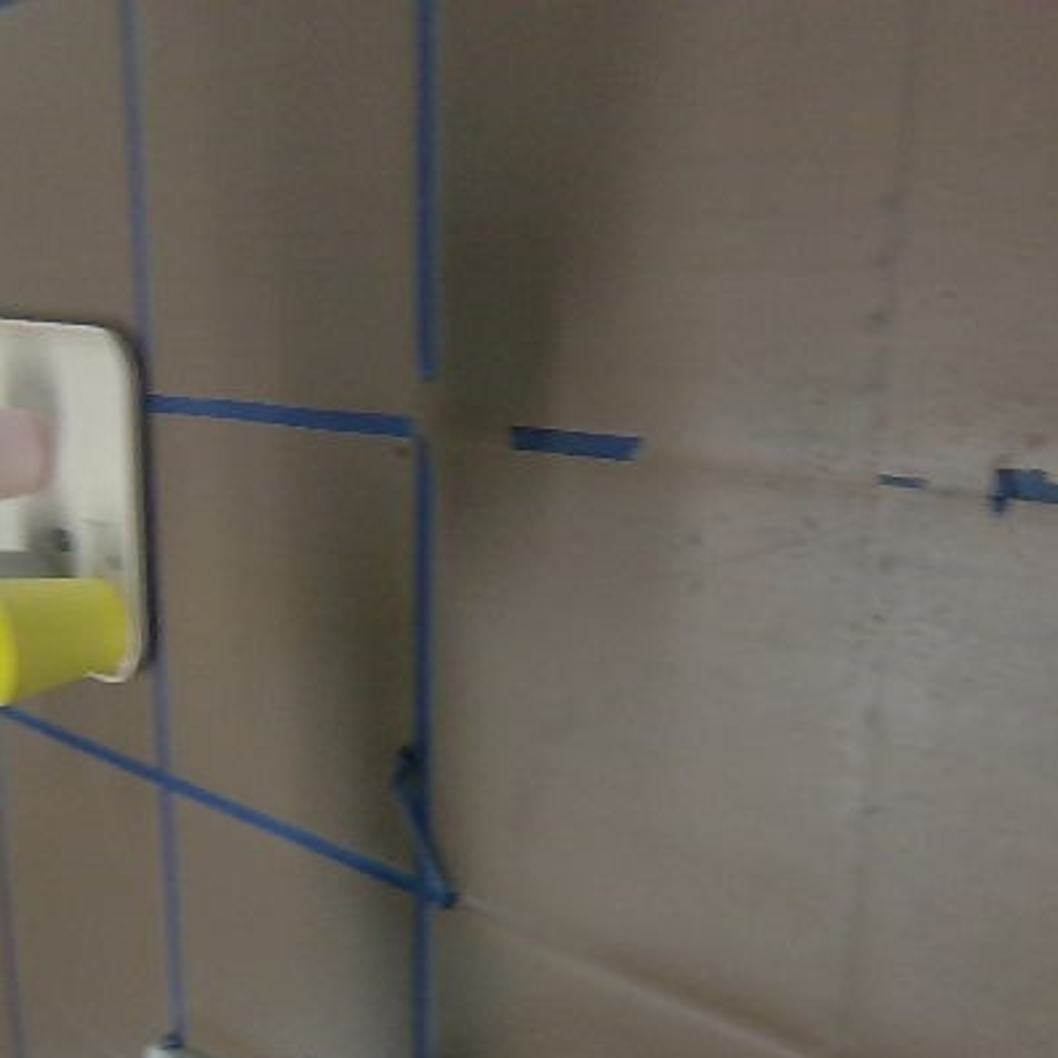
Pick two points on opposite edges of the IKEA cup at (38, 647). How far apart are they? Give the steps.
True size ≈ 6.8 cm
Edge pixels: (38, 579), (38, 691)
Size in pixels = 691 − 579 = 112 px
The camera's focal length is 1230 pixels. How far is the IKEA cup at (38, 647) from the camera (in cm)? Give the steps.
Distance from the camera = focal length × true size / size in pixels = 1230 × 6.8 / 112 = 74.7 cm
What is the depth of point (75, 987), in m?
0.920
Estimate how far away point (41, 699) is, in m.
0.876
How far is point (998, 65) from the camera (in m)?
0.389
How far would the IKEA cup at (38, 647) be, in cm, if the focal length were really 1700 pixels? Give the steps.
Distance from the camera = focal length × true size / size in pixels = 1700 × 6.8 / 112 = 103.2 cm
